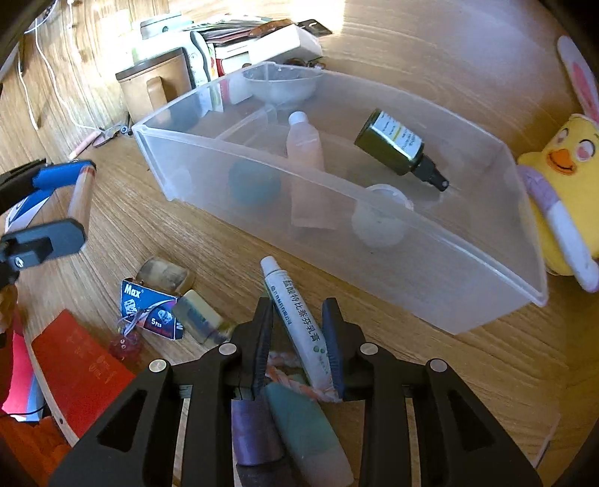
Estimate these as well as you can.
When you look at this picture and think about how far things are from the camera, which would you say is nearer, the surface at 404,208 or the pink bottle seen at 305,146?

The surface at 404,208.

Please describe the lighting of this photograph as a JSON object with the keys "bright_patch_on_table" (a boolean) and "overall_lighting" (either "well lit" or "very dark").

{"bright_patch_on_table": true, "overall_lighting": "well lit"}

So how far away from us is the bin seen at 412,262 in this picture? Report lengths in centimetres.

Around 9.1 centimetres.

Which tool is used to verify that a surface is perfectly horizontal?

A spirit level

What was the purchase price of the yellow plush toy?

The photograph cannot show its price.

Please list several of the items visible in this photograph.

Plastic bin, bottles, white tube, plush toy, mug, red book

